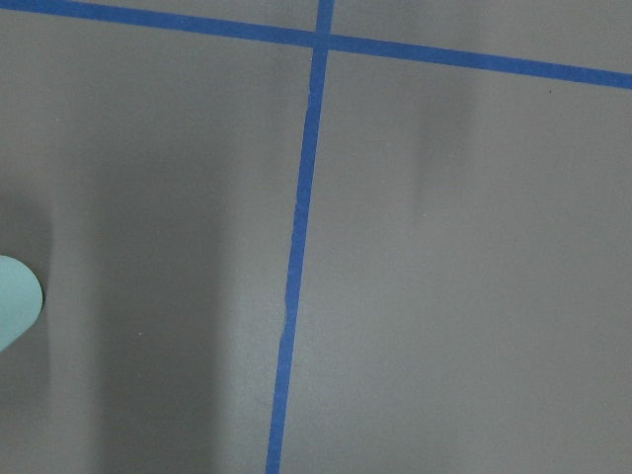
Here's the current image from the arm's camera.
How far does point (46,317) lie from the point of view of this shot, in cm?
31.6
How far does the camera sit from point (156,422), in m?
0.328
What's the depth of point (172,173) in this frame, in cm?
30.9
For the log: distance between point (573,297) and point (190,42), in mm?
322
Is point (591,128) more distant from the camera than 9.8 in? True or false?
true
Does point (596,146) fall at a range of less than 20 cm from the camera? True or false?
false
